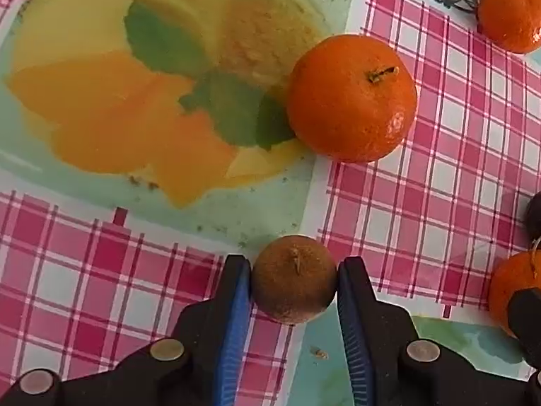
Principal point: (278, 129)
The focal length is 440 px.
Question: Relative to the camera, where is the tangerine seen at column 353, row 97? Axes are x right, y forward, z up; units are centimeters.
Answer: (1.8, 11.8, 1.5)

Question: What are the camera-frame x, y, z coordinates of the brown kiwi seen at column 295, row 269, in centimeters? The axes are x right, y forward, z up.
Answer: (0.2, 11.0, -3.0)

